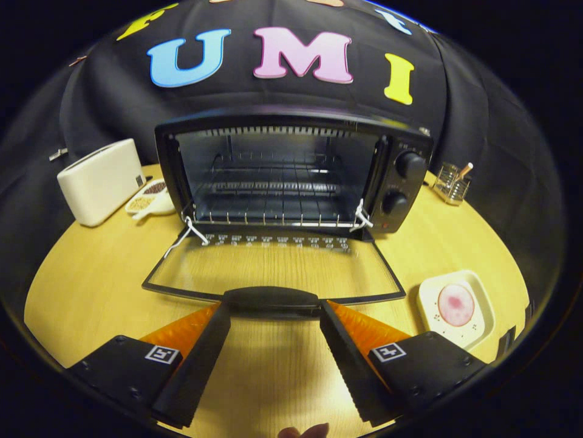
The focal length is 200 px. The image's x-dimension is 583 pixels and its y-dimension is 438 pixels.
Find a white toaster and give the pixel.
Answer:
(101, 181)

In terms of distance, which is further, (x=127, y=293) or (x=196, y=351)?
(x=127, y=293)

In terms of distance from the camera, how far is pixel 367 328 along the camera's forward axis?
97mm

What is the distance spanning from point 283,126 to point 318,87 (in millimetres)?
595

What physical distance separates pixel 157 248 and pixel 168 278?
0.077 m

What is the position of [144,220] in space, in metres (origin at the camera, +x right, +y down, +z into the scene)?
(-0.294, 0.000, 0.321)

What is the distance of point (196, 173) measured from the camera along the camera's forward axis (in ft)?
0.902

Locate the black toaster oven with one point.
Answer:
(291,176)

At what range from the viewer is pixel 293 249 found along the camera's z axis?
0.940 ft

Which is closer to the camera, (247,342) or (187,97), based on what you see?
(247,342)

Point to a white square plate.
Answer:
[477,331]

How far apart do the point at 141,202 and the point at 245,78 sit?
1.931ft

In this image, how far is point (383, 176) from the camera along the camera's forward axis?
234 millimetres

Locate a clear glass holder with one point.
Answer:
[452,182]

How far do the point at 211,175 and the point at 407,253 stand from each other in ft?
1.259

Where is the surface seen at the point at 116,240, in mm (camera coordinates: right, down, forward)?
(-334, 44, 271)

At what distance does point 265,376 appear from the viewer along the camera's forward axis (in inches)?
5.36

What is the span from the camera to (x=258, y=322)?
0.194m

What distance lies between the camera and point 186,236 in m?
0.271

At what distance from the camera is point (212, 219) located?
267 millimetres
